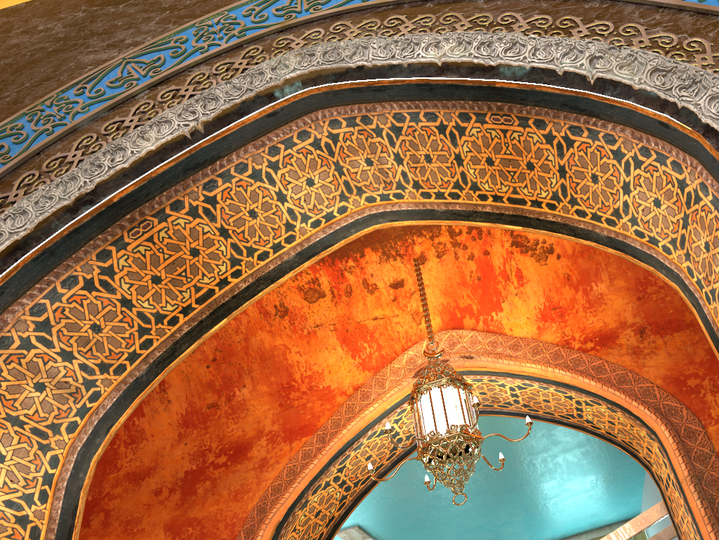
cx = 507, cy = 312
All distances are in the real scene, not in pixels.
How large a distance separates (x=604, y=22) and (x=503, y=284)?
306cm

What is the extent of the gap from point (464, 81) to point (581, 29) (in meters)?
0.68

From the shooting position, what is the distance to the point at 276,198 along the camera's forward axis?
3629 millimetres

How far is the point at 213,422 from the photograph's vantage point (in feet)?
19.3

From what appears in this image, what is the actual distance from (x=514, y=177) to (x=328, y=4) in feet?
5.37

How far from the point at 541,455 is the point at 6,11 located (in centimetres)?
723

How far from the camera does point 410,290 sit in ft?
19.2

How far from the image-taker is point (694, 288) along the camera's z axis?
129 inches

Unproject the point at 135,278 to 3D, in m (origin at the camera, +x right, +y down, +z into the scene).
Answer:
(-2.05, -0.19, 3.32)

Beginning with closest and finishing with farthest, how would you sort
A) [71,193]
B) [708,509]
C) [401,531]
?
[71,193] → [708,509] → [401,531]

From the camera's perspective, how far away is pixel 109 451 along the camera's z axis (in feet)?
19.2

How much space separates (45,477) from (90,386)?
507 millimetres

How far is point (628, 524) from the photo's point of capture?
597cm

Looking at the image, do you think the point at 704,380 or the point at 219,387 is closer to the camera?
the point at 704,380

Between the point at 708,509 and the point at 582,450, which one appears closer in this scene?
the point at 708,509

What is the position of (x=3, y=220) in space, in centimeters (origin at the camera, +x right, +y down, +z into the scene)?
(-242, -45, 288)

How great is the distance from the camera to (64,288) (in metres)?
3.06

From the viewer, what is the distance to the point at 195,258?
11.5 ft

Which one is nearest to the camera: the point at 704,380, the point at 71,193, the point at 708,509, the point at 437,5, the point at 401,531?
the point at 71,193

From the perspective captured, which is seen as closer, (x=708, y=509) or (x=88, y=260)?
(x=88, y=260)

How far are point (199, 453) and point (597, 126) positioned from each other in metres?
4.91

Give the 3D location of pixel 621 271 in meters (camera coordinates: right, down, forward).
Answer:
(1.16, -0.41, 5.92)

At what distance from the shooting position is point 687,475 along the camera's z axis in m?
4.84
